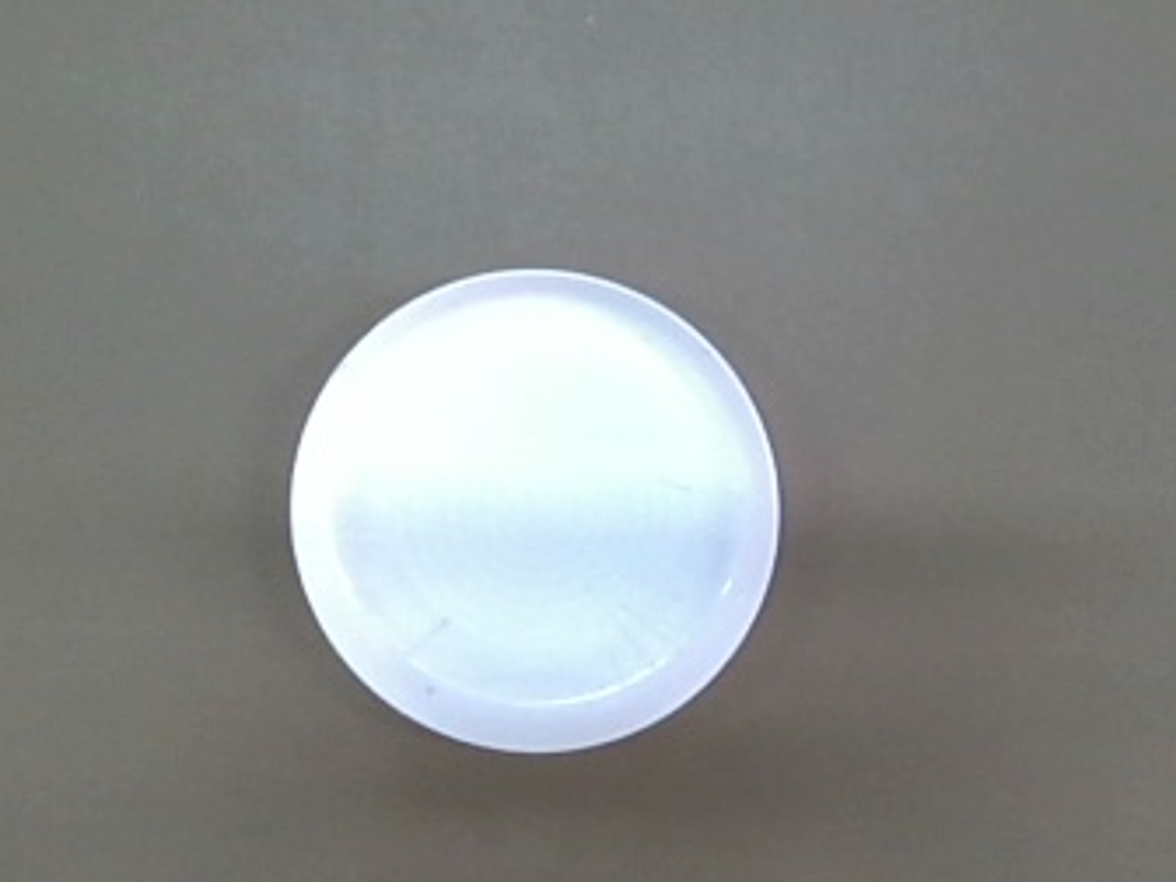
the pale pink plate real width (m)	0.185
